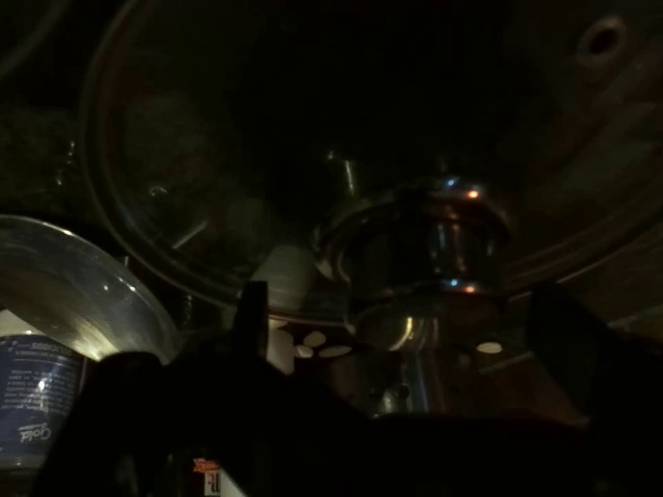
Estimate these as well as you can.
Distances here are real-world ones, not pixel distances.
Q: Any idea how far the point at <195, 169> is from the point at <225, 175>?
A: 10 millimeters
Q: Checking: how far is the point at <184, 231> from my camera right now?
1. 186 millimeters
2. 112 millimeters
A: 1.
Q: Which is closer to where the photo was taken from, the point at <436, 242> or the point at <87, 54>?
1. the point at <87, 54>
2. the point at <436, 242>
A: 1.
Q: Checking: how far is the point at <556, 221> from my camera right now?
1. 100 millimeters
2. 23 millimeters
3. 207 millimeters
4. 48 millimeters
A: 3.
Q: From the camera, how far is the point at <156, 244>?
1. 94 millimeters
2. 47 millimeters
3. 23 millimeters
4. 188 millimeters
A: 4.
